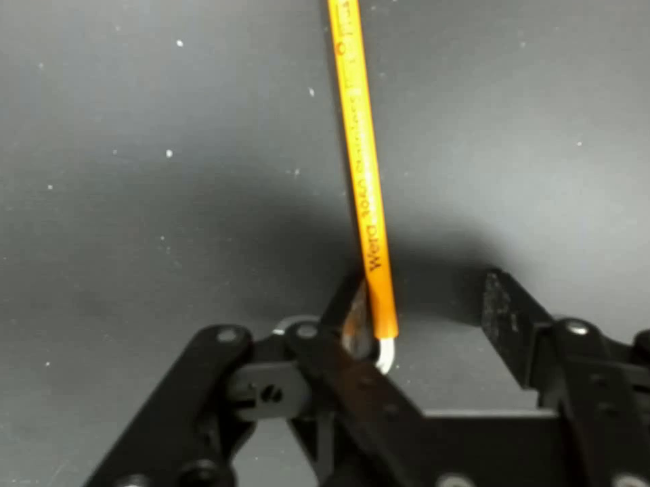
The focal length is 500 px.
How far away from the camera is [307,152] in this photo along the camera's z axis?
152 millimetres

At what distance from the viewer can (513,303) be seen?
0.141m

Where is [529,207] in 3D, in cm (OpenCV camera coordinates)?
(6.7, -1.2, 16.2)

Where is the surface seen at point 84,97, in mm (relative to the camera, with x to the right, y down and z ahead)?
(-68, -41, 143)

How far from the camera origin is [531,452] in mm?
86

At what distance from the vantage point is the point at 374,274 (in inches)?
6.28

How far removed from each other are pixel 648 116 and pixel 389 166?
8.4 centimetres

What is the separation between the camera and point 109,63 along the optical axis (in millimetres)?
140

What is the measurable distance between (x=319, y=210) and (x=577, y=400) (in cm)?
9.2

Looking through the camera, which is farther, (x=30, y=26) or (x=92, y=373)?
(x=92, y=373)

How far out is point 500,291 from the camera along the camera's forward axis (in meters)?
0.150

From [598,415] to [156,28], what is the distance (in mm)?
140

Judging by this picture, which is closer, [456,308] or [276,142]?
[276,142]

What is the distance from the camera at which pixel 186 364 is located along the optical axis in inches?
4.30

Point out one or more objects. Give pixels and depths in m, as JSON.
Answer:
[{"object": "stick", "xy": [363, 155], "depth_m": 0.149}]

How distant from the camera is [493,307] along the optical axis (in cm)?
15.8

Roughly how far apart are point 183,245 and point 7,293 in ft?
0.188
